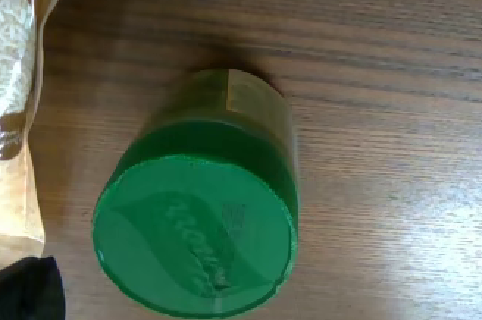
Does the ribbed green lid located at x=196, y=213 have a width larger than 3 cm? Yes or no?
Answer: Yes.
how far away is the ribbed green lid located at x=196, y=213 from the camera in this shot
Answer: 14.7 cm, roughly.
